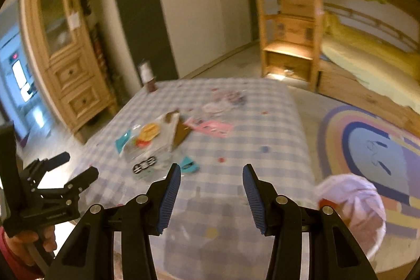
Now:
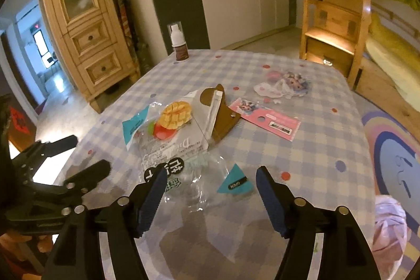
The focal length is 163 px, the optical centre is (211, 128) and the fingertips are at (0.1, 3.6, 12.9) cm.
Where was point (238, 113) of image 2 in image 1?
[190, 126]
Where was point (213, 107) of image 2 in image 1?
[172, 124]
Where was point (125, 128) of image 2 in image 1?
[117, 144]
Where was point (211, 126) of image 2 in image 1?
[172, 136]
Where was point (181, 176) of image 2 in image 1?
[155, 166]
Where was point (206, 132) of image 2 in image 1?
[168, 140]
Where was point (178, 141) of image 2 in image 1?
[152, 147]
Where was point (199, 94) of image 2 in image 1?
[164, 117]
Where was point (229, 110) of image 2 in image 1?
[184, 126]
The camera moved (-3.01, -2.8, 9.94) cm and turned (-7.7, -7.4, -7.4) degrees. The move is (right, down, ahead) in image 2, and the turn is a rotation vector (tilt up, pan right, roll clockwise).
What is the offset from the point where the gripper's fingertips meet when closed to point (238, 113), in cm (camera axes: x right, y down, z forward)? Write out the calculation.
Same point in image 1: (190, 126)
Lens distortion: small
Without the rotation = (190, 126) rotated by (7.7, 7.4, 7.4) degrees = (213, 103)
Disparity in x = 213 - 238 = -25 px
Pixels from centre = 213 - 211 = 2 px
Depth = (focal length * move right - pixels from centre * move ahead) / disparity = (163 * (-3.01) - 2 * 9.94) / (-25) = (-490.63 - 19.88) / (-25) = -510.51 / (-25) = 20.4 cm
Right of the camera = (x - centre x) * depth / focal length = (238 - 211) * 20.4 / 163 = 3.4 cm
Down from the camera = (y - centre y) * depth / focal length = (113 - 128) * 20.4 / 163 = -1.9 cm
From the fingertips = (right, down, depth) - fingertips = (3.4, -1.9, 20.4) - (0.1, 3.6, 12.9) = (3.3, -5.5, 7.5) cm
If I closed now, would that point be between the fingertips? no
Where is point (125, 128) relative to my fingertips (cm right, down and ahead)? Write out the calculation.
Same point in image 1: (117, 144)
Lens distortion: too large to triangulate
Depth: about 17.5 cm
Right of the camera: about -10.2 cm
Down from the camera: about 0.0 cm
From the fingertips = (right, down, depth) - fingertips = (-10.2, 0.0, 17.5) - (0.1, 3.6, 12.9) = (-10.3, -3.6, 4.6) cm
If I closed now, would that point be between the fingertips? no
